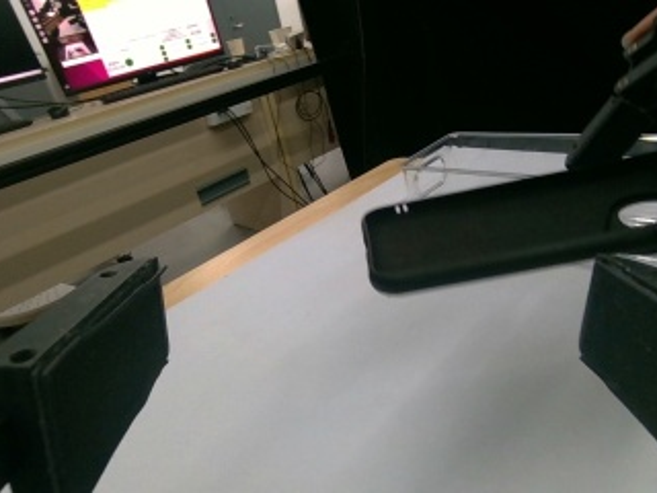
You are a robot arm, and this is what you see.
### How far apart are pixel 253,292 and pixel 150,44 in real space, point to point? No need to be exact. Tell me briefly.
About 1.6 m, straight-line.

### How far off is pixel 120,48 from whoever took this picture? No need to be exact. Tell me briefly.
Roughly 1.6 m.

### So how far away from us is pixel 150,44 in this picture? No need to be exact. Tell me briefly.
It's about 1.6 m away.

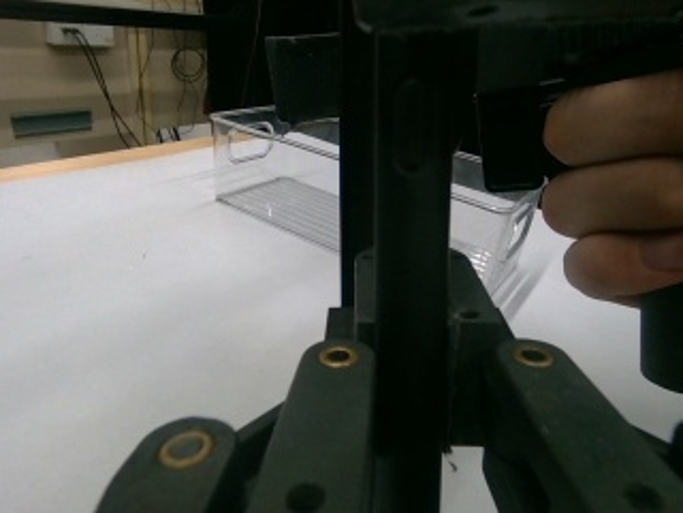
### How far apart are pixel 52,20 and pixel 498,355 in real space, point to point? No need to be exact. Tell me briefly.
About 1.2 m, straight-line.

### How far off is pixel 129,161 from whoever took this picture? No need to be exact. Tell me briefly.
Roughly 0.5 m.

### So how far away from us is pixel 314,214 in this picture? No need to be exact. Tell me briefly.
It's about 0.4 m away.

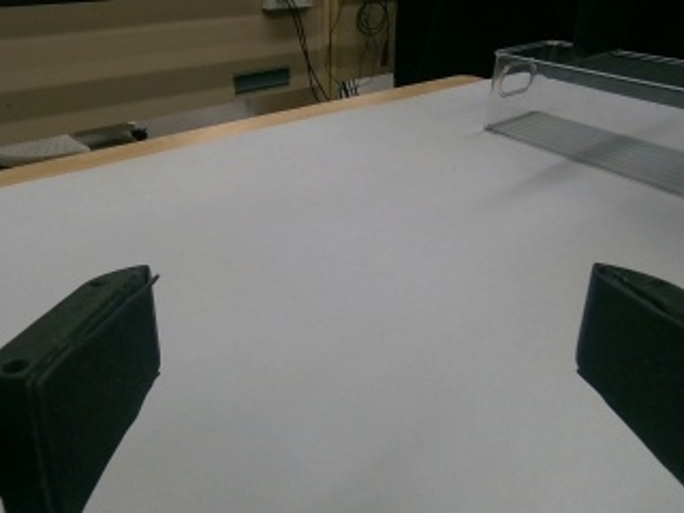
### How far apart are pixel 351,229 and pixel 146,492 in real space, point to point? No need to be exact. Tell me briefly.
About 0.2 m, straight-line.

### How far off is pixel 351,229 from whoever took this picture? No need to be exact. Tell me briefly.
Roughly 0.3 m.

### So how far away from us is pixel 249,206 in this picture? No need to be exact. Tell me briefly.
It's about 0.3 m away.

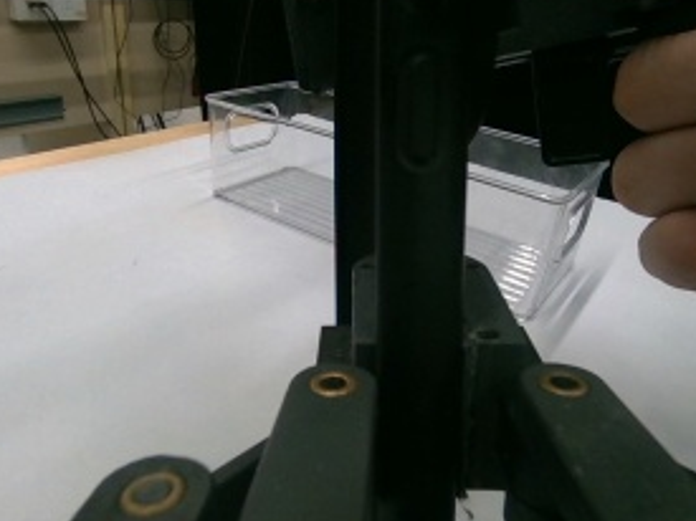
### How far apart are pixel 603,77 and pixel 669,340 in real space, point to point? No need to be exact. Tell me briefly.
About 0.2 m, straight-line.

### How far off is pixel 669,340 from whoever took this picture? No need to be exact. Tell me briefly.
Roughly 0.3 m.

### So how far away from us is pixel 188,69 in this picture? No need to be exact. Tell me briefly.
It's about 1.7 m away.

